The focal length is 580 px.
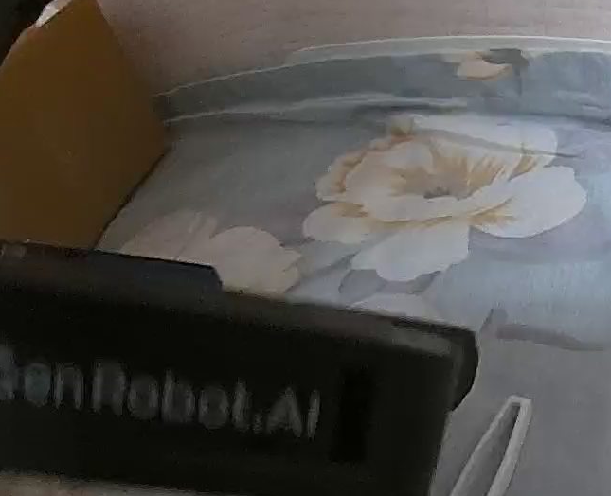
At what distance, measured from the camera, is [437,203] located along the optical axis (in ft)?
0.697

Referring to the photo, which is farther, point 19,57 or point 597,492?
point 19,57

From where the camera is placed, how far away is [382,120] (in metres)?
0.257

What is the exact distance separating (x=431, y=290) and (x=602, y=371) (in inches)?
2.42

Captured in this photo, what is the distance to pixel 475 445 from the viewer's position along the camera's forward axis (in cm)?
14.3

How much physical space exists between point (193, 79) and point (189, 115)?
0.022m

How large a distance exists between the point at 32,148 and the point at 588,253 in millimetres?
229

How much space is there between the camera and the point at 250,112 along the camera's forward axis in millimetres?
295

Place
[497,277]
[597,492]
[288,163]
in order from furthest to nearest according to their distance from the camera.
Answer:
[288,163] → [497,277] → [597,492]

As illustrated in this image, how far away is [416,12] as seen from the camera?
0.229 meters

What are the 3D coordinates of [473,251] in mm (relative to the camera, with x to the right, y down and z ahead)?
(56, 0, 191)

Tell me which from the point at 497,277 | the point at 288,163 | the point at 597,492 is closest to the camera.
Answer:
the point at 597,492

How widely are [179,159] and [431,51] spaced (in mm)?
136

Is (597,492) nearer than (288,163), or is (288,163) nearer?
(597,492)

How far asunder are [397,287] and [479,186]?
54 millimetres

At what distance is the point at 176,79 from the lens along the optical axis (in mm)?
305

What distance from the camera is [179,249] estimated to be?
0.247 metres

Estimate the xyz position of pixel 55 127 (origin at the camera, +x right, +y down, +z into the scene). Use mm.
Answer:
(-116, -61, 249)

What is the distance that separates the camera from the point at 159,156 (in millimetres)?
306

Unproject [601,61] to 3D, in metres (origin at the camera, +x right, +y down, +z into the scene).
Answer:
(0.107, -0.080, 0.200)

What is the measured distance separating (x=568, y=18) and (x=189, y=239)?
0.177m

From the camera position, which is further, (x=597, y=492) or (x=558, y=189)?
(x=558, y=189)

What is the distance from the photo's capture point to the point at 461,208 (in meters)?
0.207
